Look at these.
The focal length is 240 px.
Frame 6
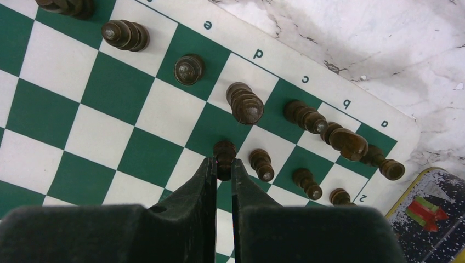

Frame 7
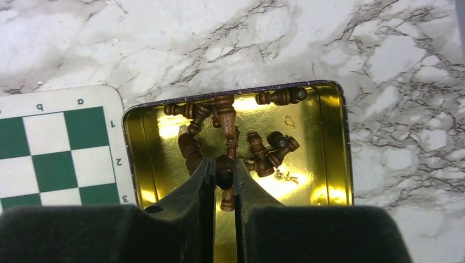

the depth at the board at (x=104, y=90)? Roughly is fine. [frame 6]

roughly 15 cm

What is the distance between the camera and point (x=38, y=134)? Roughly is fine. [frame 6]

roughly 16 cm

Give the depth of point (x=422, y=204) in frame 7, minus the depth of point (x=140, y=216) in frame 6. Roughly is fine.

22 cm

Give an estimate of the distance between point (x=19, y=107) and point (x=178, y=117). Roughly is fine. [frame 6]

roughly 10 cm

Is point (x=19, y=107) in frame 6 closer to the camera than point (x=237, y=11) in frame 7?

yep

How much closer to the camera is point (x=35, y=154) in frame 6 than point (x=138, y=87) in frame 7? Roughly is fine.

6 cm

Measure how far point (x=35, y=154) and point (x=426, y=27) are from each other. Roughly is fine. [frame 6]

roughly 29 cm

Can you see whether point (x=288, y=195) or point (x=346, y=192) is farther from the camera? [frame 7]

point (x=288, y=195)

